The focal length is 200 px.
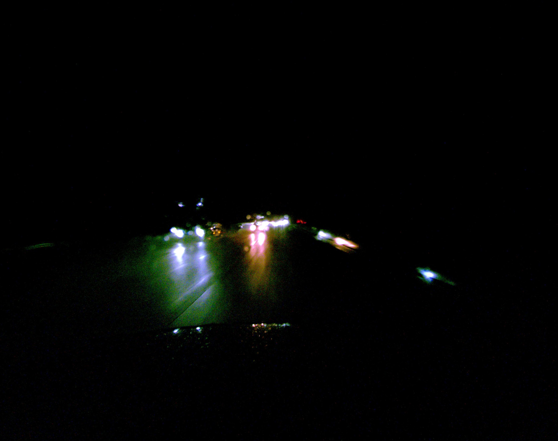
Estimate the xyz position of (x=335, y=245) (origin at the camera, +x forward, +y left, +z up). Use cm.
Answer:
(1092, -306, -125)

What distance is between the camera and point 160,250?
12822 mm

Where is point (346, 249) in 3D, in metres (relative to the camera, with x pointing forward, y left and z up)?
(9.10, -3.10, -1.26)

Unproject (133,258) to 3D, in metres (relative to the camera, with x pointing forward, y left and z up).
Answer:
(9.99, 7.46, -1.83)

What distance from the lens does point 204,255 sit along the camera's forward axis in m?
10.1

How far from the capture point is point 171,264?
8.12m

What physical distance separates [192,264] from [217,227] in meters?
12.7

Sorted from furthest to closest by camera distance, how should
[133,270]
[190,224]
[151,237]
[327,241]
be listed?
[151,237] → [190,224] → [327,241] → [133,270]

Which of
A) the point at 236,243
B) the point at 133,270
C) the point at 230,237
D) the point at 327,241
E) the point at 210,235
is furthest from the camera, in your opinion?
the point at 230,237

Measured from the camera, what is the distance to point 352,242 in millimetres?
8489

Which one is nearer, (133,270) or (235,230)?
(133,270)

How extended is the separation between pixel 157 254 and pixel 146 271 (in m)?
4.69

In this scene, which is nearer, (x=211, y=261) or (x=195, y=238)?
(x=211, y=261)

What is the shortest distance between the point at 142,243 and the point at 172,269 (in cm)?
1390

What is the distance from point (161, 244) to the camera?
1588cm

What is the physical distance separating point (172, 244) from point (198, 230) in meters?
2.27

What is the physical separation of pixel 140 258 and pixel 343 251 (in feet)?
33.0

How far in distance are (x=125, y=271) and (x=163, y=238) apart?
16209mm

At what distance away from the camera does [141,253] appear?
1163 cm

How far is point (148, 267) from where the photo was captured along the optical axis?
7.72 meters

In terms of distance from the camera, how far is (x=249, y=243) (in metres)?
15.5

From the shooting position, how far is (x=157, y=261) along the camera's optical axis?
8.92m
